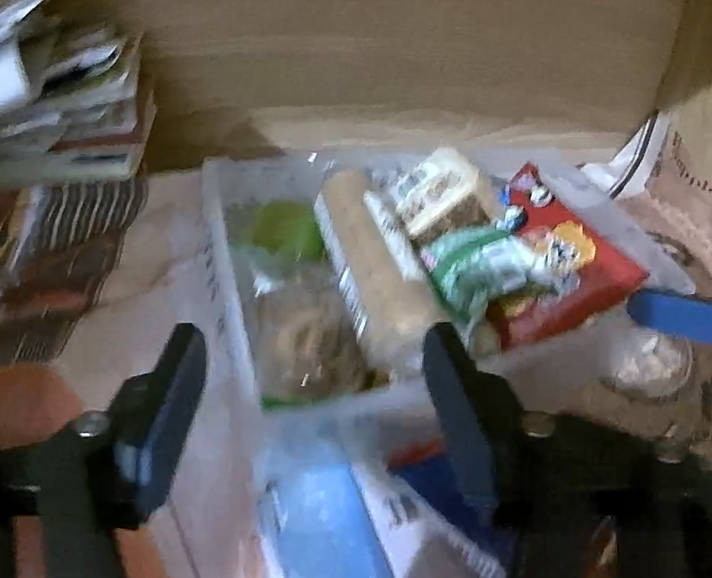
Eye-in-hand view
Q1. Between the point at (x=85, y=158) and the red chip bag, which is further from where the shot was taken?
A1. The red chip bag.

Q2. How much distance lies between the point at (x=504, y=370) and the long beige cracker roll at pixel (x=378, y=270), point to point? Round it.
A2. 7 centimeters.

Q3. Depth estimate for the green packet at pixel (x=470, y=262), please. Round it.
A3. 22 centimeters.

